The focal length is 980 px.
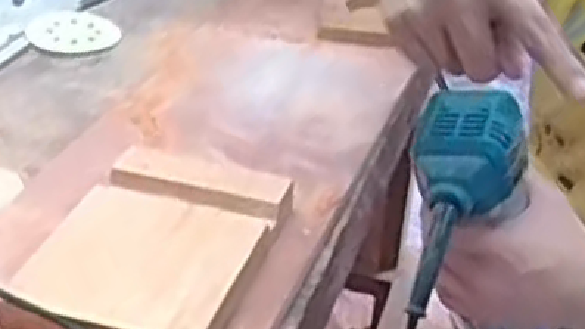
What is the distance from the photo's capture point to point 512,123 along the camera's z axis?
25.28 inches

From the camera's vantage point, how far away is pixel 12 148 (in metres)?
1.070

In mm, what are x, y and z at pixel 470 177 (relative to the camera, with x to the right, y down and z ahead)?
(113, 8, 618)

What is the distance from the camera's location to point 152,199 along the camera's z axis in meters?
0.925

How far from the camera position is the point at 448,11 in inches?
21.11

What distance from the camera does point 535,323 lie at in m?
0.680

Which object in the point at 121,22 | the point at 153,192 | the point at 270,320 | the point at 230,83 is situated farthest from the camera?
the point at 121,22

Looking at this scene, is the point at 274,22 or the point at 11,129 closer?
the point at 11,129

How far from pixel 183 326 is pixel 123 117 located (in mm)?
381

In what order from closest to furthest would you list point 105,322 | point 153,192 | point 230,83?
point 105,322 < point 153,192 < point 230,83

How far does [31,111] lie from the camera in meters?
1.150

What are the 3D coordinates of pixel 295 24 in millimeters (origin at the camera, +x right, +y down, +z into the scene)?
(4, -197, 1380)

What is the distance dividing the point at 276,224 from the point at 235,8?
57.8 centimetres

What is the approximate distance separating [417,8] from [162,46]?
31.17 inches

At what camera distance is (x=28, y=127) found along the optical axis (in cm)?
110.9

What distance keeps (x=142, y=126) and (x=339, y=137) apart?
0.224 metres

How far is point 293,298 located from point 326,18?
0.603 m

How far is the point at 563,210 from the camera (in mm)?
680

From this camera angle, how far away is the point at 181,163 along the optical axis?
96.7 centimetres

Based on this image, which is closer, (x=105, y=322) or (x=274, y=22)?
(x=105, y=322)

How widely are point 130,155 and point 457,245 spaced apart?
0.424 metres

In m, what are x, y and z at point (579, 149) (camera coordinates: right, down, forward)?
(0.237, -0.012, 0.797)

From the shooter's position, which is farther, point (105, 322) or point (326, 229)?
point (326, 229)
